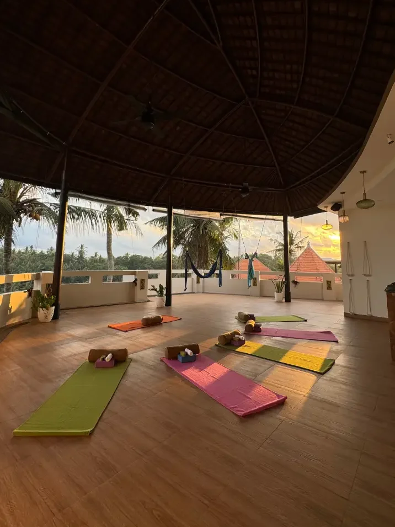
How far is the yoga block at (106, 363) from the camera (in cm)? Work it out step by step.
Edge pixels: (95, 363), (115, 363)
Actual span ≈ 27.0 cm
Apparent span = 115 − 95 = 20 px
Focal length ≈ 270 px
Distance = focal length × actual span / apparent span = 270 × 27.0 / 20 = 364.5 cm
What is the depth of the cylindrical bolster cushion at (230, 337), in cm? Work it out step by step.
Edge pixels: (217, 341), (241, 335)
Actual span ≈ 42.7 cm
Apparent span = √((241 − 217)² + (341 − 335)²) = 25 px
Distance = focal length × actual span / apparent span = 270 × 42.7 / 25 = 461.2 cm
